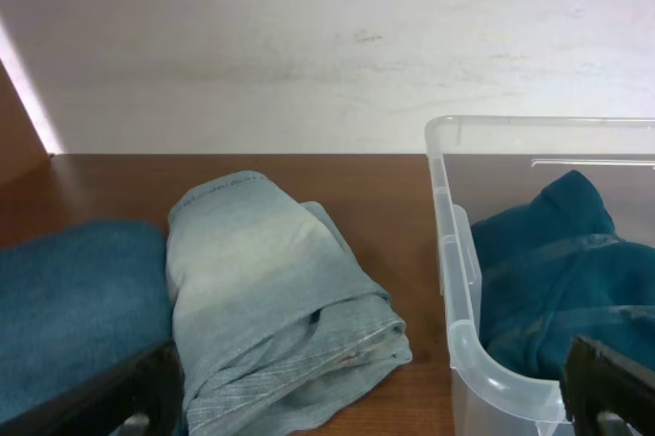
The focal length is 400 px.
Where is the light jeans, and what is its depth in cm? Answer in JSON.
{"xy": [290, 327], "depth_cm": 26.0}
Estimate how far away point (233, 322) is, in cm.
26.0
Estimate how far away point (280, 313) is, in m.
0.26
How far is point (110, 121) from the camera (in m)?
0.61
